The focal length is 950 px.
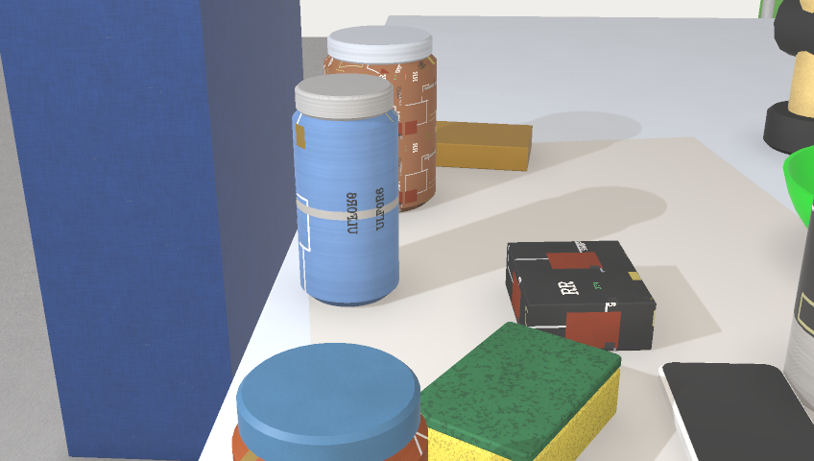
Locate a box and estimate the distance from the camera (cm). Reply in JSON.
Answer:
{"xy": [483, 145], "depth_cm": 84.9}

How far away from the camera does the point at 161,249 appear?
151.3 centimetres

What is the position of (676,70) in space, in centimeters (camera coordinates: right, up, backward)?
(34.3, 20.3, -120.8)

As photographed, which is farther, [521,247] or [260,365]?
[521,247]

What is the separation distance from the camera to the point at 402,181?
0.744 meters

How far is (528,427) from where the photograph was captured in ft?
1.398

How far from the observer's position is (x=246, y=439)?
12.74 inches

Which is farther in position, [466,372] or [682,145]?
[682,145]

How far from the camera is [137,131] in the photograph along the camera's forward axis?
143.8 centimetres

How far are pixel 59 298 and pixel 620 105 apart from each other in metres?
0.985

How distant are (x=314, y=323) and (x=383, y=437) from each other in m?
0.282

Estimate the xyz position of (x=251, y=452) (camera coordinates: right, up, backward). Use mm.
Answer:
(-54, -76, -326)

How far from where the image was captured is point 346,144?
562 millimetres

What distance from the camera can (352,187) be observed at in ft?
1.880

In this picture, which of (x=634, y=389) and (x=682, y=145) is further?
(x=682, y=145)

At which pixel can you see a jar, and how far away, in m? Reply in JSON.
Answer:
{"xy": [347, 187], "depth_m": 0.573}

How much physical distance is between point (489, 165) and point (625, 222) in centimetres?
15.8

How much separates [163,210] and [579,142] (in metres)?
0.785

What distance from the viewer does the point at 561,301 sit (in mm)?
548
